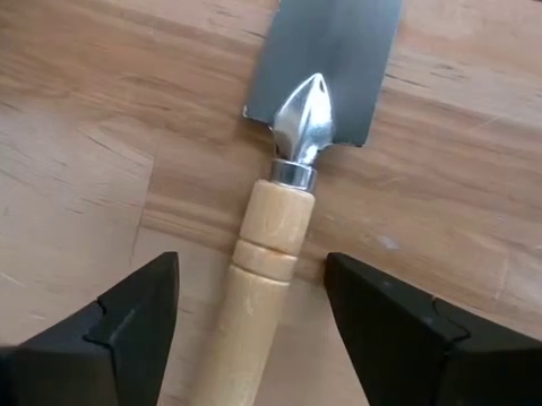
### In order to align with the flat steel blade at <329, 61>, should the arm translate left or right?
Hmm, right.

### How far is the flat steel blade at <329, 61> in front of your fingers, counting only the direction they point in inches?
Something like 0.4 inches.

